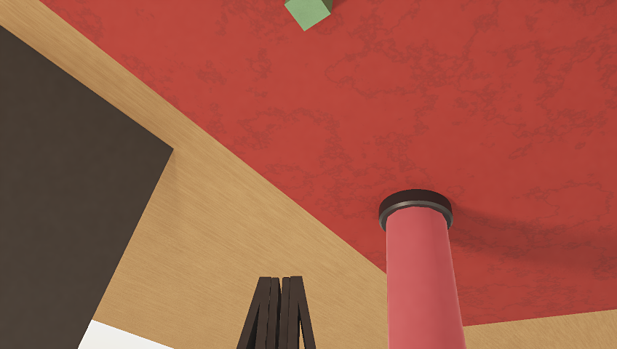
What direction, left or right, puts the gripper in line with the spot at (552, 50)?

right

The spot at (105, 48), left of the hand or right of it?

left

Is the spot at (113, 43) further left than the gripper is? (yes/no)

yes

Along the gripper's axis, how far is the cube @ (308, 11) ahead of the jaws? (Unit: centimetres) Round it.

22 cm

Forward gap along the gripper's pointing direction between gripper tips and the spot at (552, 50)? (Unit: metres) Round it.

0.22 m

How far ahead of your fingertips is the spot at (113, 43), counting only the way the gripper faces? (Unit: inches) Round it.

11 in

